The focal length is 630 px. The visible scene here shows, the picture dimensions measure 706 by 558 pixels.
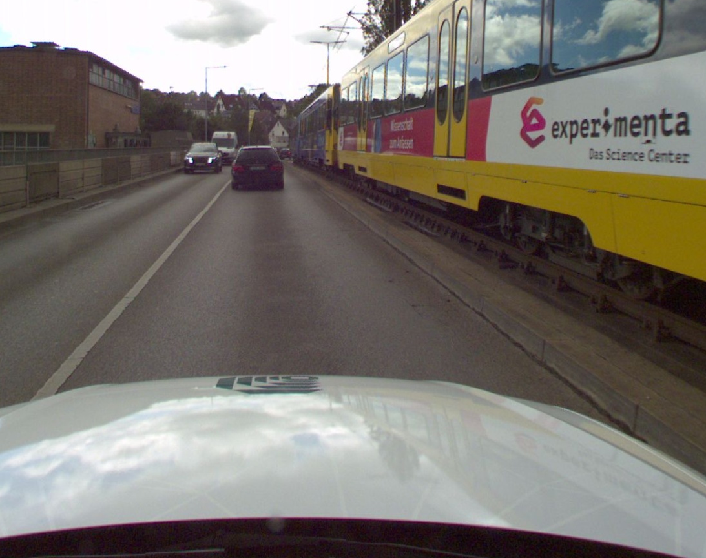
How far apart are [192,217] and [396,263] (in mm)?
6124

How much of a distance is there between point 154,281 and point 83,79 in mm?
46221

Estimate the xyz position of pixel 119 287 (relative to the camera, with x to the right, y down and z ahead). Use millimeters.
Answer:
(-2590, 114, 6797)

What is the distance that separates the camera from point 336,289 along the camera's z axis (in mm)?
6976

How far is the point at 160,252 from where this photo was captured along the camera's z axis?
8.93 metres

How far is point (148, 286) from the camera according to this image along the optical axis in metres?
6.80

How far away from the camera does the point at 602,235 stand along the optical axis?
4.93 meters

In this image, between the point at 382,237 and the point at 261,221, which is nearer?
the point at 382,237

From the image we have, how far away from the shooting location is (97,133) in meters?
50.4

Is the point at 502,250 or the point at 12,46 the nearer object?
the point at 502,250

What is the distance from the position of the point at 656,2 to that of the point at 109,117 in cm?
5731

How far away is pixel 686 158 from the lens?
3895 millimetres

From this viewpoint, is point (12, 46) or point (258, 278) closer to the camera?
point (258, 278)

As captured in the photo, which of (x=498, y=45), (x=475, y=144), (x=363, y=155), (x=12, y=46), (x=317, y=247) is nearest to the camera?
(x=475, y=144)

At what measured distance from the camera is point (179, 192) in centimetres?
1937

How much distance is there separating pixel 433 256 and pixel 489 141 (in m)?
1.67

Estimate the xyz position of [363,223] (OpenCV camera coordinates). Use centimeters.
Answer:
(14, -104, 1197)

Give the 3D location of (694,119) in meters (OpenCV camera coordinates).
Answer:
(1.91, -0.91, 3.78)

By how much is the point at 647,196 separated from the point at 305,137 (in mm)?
32116

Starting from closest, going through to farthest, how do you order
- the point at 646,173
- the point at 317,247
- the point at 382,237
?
the point at 646,173, the point at 317,247, the point at 382,237

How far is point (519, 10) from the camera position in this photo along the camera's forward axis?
5.92 m

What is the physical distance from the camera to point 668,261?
13.8 ft

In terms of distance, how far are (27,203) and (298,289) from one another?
861cm
